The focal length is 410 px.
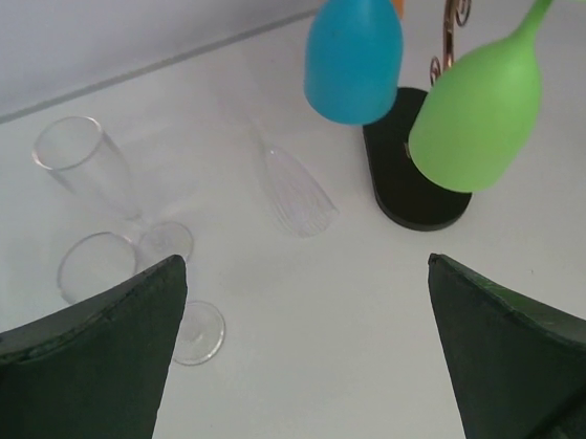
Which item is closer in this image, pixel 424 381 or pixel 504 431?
pixel 504 431

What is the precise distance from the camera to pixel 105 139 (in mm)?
330

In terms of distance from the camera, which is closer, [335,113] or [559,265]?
[335,113]

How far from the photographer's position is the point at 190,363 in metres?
0.44

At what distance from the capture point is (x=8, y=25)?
55.9cm

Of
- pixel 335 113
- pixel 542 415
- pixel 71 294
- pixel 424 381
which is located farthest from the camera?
pixel 424 381

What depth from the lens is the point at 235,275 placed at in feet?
1.59

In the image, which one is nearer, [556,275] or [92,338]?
[92,338]

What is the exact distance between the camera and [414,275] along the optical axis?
46.3cm

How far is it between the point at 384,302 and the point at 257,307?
14.2 cm

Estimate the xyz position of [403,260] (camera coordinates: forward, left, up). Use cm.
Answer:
(47.2, -12.9, -4.8)

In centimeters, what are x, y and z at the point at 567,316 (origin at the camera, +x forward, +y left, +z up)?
(8.7, -6.1, -2.2)

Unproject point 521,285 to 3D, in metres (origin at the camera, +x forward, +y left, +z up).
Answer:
(0.444, -0.257, -0.074)

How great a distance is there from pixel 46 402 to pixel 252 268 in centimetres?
41.4

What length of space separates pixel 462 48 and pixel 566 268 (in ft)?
1.22

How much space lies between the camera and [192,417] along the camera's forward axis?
41.8 cm

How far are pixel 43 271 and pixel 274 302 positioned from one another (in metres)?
0.29

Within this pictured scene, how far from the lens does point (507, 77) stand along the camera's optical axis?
24.1cm

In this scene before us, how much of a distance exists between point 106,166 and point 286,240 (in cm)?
22.7

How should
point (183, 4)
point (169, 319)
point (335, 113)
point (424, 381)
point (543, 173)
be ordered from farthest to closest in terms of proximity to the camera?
point (183, 4)
point (543, 173)
point (424, 381)
point (335, 113)
point (169, 319)

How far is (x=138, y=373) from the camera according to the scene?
0.11 meters

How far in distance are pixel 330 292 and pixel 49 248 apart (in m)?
0.36

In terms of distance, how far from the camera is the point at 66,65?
0.63 meters
